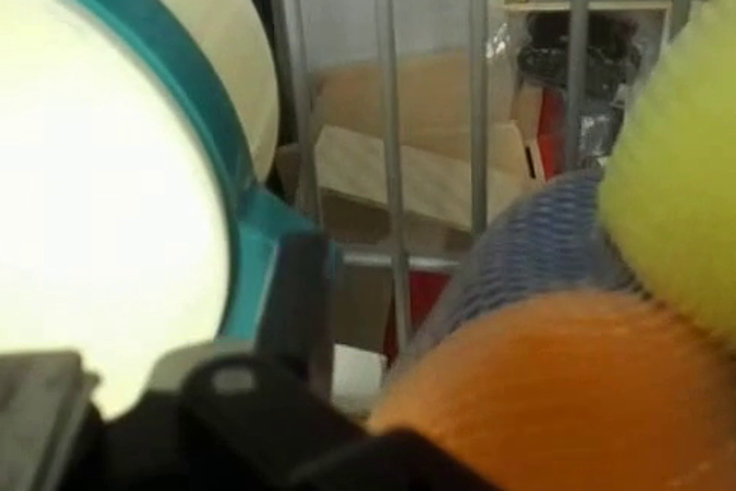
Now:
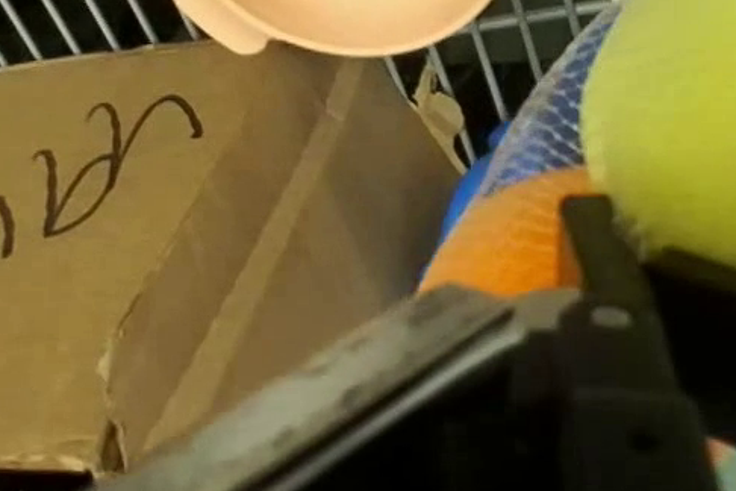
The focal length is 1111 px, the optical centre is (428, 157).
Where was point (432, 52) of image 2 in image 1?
out of view
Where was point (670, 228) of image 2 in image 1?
moved
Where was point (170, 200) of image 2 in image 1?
out of view
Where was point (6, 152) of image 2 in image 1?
out of view
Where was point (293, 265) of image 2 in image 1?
out of view
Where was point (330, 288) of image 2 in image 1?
out of view
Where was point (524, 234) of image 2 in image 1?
moved
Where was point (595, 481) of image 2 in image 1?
on the gripper
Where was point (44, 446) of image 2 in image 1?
out of view
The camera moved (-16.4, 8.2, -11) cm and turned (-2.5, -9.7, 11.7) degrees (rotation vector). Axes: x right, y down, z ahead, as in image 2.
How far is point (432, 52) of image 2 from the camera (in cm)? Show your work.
In image 1: out of view, so can't triangulate
Estimated depth ~ 45.9 cm
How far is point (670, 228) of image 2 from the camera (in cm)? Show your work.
In image 1: it moved, so can't triangulate
Estimated depth ~ 15.2 cm
